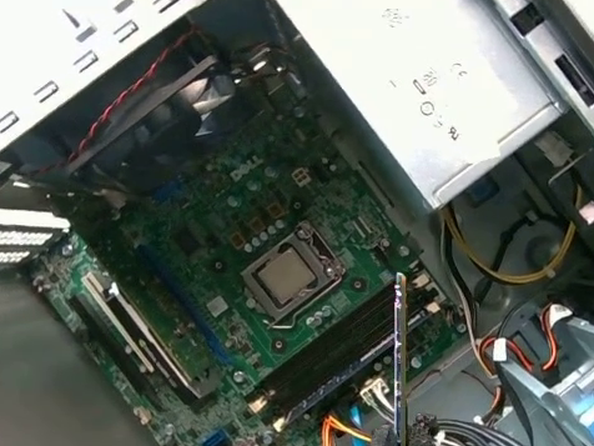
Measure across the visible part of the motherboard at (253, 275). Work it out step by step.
Actual span ~ 24.5 cm
Endpoints: (108, 378), (372, 191)
Apparent span = sqrt((372 - 108)**2 + (378 - 191)**2) = 324 px
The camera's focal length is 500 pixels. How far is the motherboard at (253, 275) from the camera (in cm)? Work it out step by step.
Distance = focal length * actual span / apparent span = 500 * 24.5 / 324 = 37.8 cm
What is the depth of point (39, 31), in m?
0.22
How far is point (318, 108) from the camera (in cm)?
38.0
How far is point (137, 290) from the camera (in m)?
0.32
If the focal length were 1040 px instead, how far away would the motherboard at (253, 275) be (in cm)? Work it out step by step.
Distance = focal length * actual span / apparent span = 1040 * 24.5 / 324 = 78.6 cm
